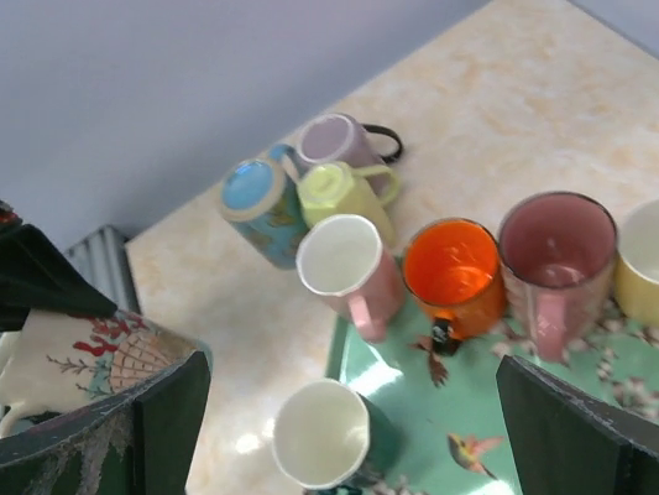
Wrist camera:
From which side of the photo should a sideways-moving cover start so that the mauve mug at (556, 238) stays visible longer than the floral mug at (67, 361), left or right?
Left.
If the gripper drifted off the mauve mug at (556, 238) and ended up over the floral mug at (67, 361), which way did it drift, right or left?
Left.
